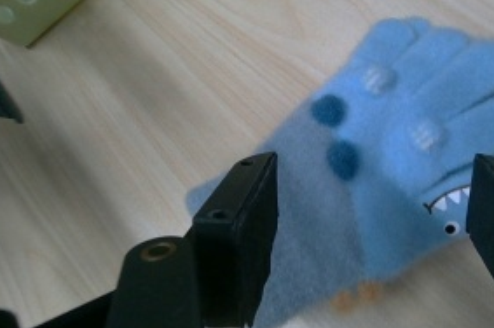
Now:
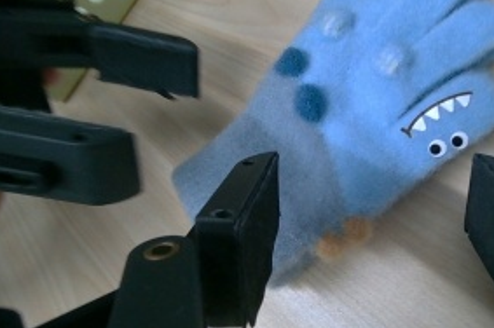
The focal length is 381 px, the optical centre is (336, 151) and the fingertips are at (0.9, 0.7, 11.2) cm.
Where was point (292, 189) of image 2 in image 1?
[314, 240]
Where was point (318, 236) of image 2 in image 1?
[334, 293]
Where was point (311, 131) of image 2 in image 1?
[339, 187]
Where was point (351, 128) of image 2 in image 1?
[378, 191]
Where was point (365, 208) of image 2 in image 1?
[381, 273]
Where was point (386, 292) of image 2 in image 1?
out of view
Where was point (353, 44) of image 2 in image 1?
[391, 106]
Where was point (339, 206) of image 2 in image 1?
[358, 268]
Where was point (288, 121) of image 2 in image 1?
[315, 166]
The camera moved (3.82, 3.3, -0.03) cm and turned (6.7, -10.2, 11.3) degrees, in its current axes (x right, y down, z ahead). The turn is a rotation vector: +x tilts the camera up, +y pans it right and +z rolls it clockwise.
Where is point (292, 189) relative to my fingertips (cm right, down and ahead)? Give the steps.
In image 1: (314, 240)
Lens distortion: small
With the camera's turn undone = (314, 240) rotated by (-6.7, 10.2, -11.3) degrees = (405, 285)
Disparity in x = 405 - 292 = 113 px
Pixels from centre = 405 - 336 = 69 px
Depth = (focal length * move right - pixels from centre * move ahead) / disparity = (381 * 3.82 - 69 * (-0.03)) / 113 = (1455.42 - (-2.07)) / 113 = 1457.49 / 113 = 12.9 cm
Right of the camera = (x - centre x) * depth / focal length = (292 - 336) * 12.9 / 381 = -1.5 cm
Down from the camera = (y - centre y) * depth / focal length = (189 - 151) * 12.9 / 381 = 1.3 cm
From the fingertips = (right, down, depth) - fingertips = (-1.5, 1.3, 12.9) - (0.9, 0.7, 11.2) = (-2.4, 0.6, 1.7) cm
Would the fingertips close on that exact spot? maybe
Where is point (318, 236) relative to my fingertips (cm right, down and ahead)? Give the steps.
In image 1: (334, 293)
Lens distortion: small
With the camera's turn undone = (334, 293) rotated by (-6.7, 10.2, -11.3) degrees = (439, 340)
Disparity in x = 439 - 318 = 121 px
Pixels from centre = 439 - 336 = 103 px
Depth = (focal length * move right - pixels from centre * move ahead) / disparity = (381 * 3.82 - 103 * (-0.03)) / 121 = (1455.42 - (-3.09)) / 121 = 1458.51 / 121 = 12.1 cm
Right of the camera = (x - centre x) * depth / focal length = (318 - 336) * 12.1 / 381 = -0.6 cm
Down from the camera = (y - centre y) * depth / focal length = (236 - 151) * 12.1 / 381 = 2.7 cm
From the fingertips = (right, down, depth) - fingertips = (-0.6, 2.7, 12.1) - (0.9, 0.7, 11.2) = (-1.5, 2.0, 0.9) cm
Would the fingertips close on that exact spot? no
